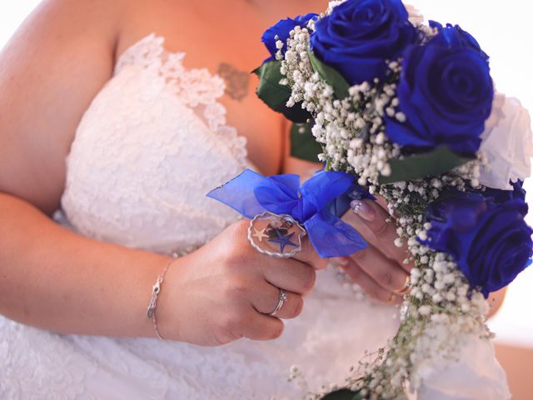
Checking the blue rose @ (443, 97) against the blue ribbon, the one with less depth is the blue rose.
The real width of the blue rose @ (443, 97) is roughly 2.7in.
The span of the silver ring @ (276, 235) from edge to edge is 1.6in.
